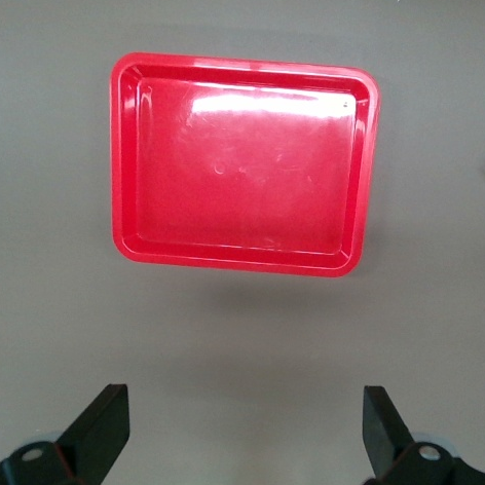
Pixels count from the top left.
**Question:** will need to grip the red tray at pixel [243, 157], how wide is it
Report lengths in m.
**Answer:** 0.331 meters

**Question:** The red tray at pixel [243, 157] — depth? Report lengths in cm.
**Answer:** 53.0 centimeters

